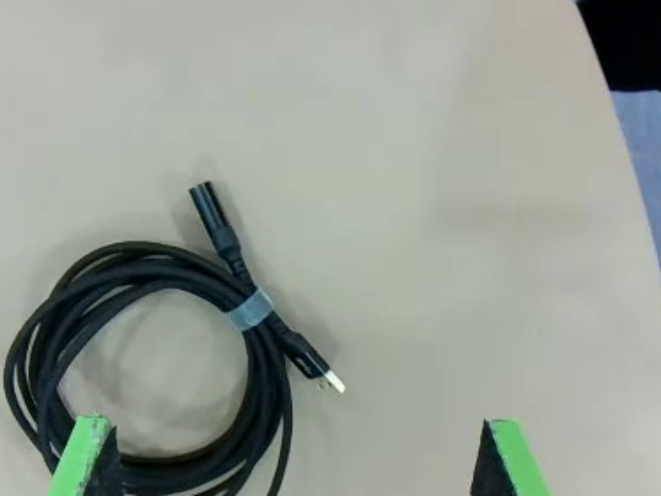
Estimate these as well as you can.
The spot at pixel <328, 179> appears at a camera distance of 295 millimetres.
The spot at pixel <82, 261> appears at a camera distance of 262 millimetres.
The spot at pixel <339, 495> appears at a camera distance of 310 millimetres.
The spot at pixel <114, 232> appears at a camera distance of 272 millimetres.
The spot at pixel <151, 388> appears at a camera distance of 282 millimetres.
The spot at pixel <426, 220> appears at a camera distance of 309 millimetres.
